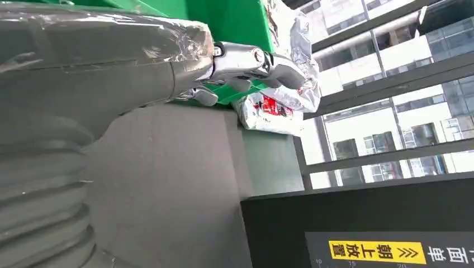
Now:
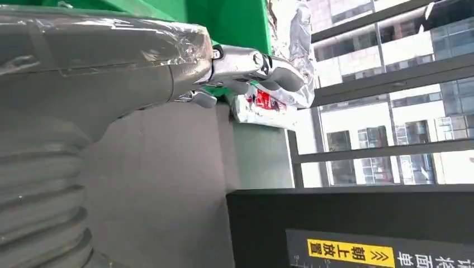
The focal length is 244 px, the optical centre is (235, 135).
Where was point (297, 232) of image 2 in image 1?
[317, 234]
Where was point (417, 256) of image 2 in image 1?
[449, 249]
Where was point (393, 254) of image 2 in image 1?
[422, 249]
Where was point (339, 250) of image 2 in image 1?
[364, 250]
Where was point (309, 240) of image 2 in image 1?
[331, 242]
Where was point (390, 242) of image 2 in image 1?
[418, 237]
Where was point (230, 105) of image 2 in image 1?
[238, 112]
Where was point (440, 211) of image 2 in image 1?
[469, 199]
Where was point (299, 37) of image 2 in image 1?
[299, 44]
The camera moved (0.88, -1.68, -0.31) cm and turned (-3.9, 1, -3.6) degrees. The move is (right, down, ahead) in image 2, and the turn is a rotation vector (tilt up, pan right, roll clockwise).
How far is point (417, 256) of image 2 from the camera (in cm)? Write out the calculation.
Match in image 1: (449, 249)
Lens distortion: small
Without the rotation = (449, 249) rotated by (3.9, -1, 3.6) degrees = (429, 240)
Disparity in y = 240 - 256 = -16 px
Pixels from centre = 240 - 135 = 105 px
Depth = (focal length × move down - pixels from centre × move ahead) / disparity = (244 × (-1.68) - 105 × (-0.31)) / (-16) = (-409.92 - (-32.55)) / (-16) = -377.37 / (-16) = 23.6 cm
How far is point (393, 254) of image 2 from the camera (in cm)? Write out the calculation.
Match in image 1: (422, 249)
Lens distortion: small
Without the rotation = (422, 249) rotated by (3.9, -1, 3.6) degrees = (403, 239)
Disparity in y = 239 - 254 = -15 px
Pixels from centre = 239 - 135 = 104 px
Depth = (focal length × move down - pixels from centre × move ahead) / disparity = (244 × (-1.68) - 104 × (-0.31)) / (-15) = (-409.92 - (-32.24)) / (-15) = -377.68 / (-15) = 25.2 cm
